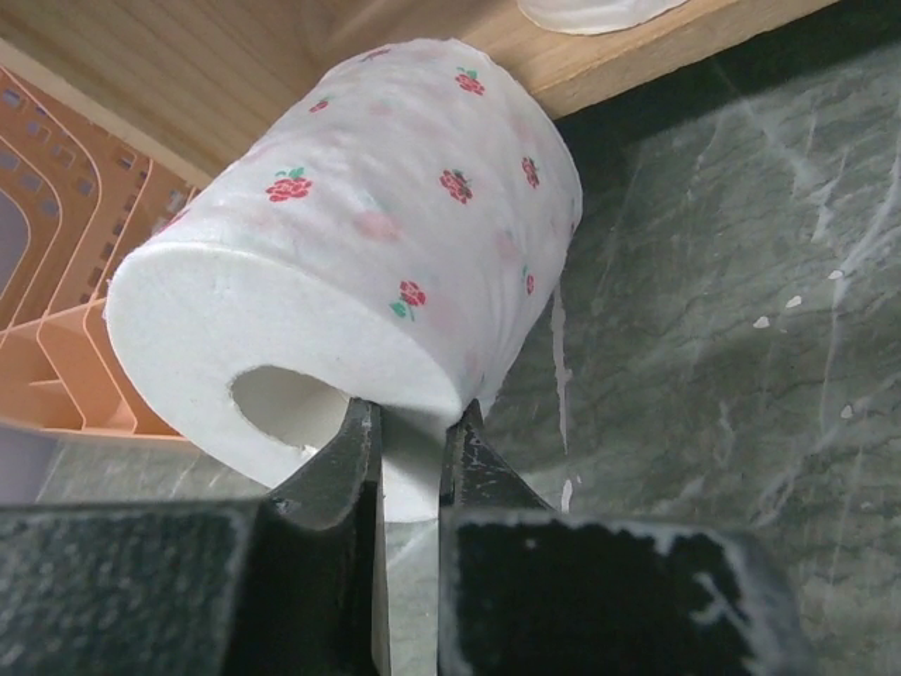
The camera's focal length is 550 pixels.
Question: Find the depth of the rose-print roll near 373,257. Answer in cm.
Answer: ~11.1 centimeters

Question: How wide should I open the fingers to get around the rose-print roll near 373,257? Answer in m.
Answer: ~0.085 meters

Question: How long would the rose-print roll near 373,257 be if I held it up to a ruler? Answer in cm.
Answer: ~14.5 centimeters

